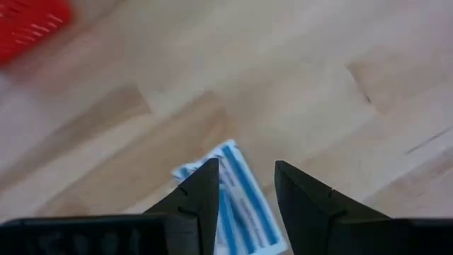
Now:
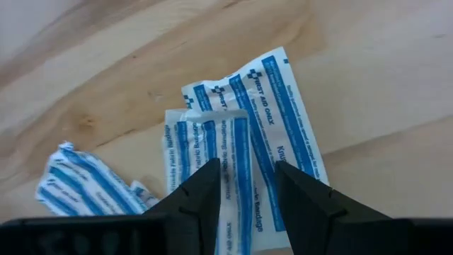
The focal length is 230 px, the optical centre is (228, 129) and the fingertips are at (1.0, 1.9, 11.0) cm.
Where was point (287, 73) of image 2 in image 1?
[237, 153]
